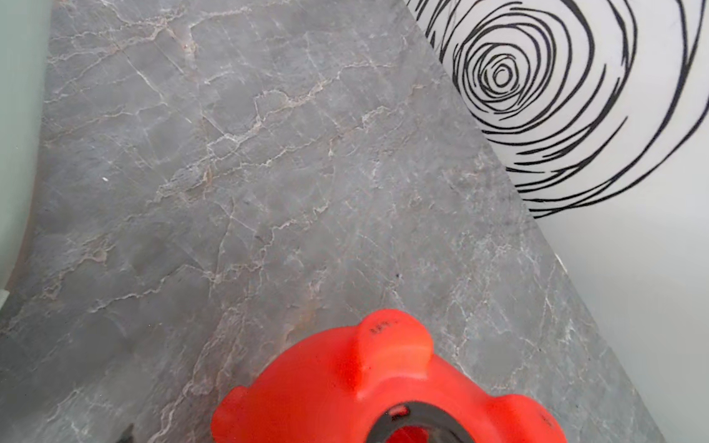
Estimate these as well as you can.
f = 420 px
Q1. Distance of point (505, 43) from the lens, in mm?
A1. 458

Q2. Looking at this photo, is point (425, 297) farther from the camera than point (374, 352)? Reply YES or NO.
A2. YES

Q3. Now determine: point (156, 199) or point (493, 306), which is farther from the camera?
A3. point (493, 306)

Q4. Next, the distance between point (676, 215) and point (505, 43). Give it in mm.
A4. 211

Q5. camera distance: point (676, 215) less than point (354, 363)? Reply YES or NO.
A5. NO

